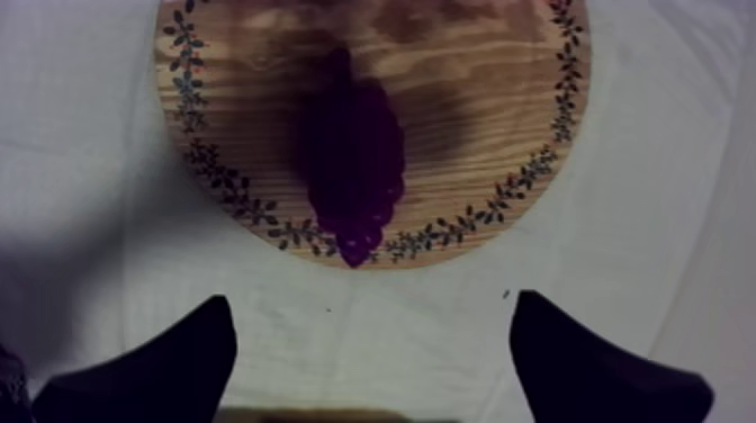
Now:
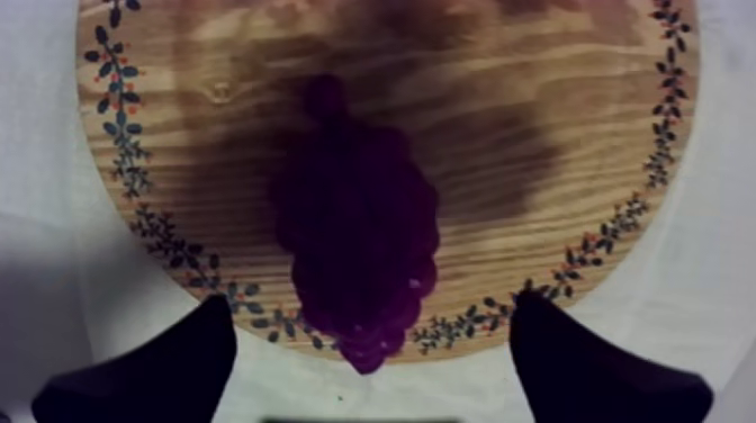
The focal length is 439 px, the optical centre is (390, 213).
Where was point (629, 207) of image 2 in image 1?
[542, 155]
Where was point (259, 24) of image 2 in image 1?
[288, 19]
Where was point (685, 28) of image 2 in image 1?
[579, 29]
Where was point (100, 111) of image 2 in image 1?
[171, 70]
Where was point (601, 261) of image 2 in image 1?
[523, 195]
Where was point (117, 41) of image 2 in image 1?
[190, 22]
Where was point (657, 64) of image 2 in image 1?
[557, 54]
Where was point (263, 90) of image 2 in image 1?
[289, 64]
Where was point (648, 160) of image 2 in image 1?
[554, 121]
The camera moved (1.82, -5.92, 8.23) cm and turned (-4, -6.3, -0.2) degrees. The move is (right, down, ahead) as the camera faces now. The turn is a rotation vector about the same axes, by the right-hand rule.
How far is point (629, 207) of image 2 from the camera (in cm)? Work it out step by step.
Match in image 1: (542, 155)
Lens distortion: too large to triangulate
Depth: about 20.5 cm
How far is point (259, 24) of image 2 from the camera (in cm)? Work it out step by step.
Match in image 1: (288, 19)
Lens distortion: too large to triangulate
Depth: about 15.8 cm
